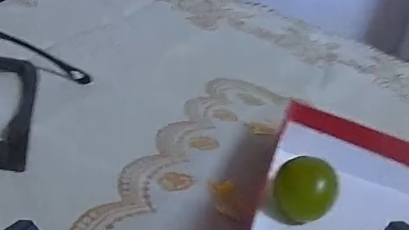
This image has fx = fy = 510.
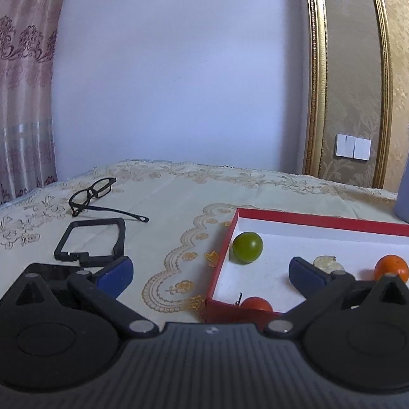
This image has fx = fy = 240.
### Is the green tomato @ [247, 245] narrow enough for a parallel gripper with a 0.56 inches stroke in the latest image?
no

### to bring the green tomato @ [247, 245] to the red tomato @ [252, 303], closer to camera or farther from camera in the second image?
closer

